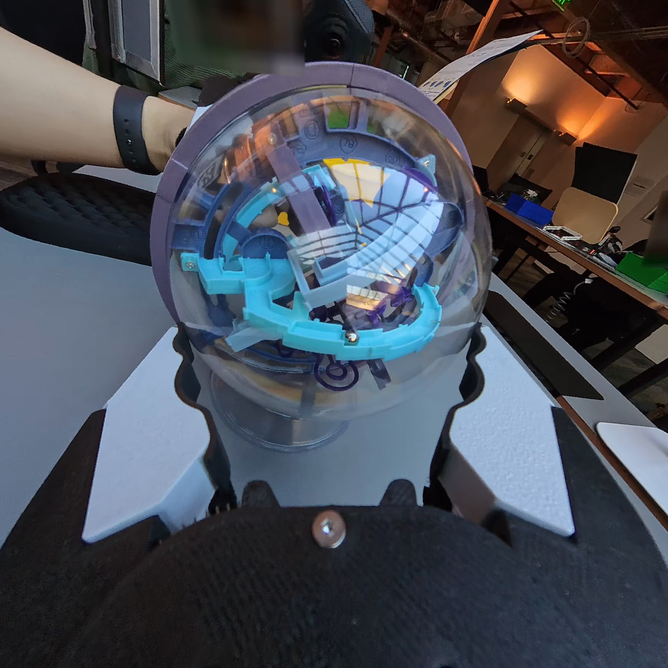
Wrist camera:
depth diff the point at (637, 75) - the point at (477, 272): 175.1 inches
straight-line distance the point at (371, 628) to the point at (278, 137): 5.1 inches
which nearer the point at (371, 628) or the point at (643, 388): the point at (371, 628)
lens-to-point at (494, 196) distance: 93.6 inches
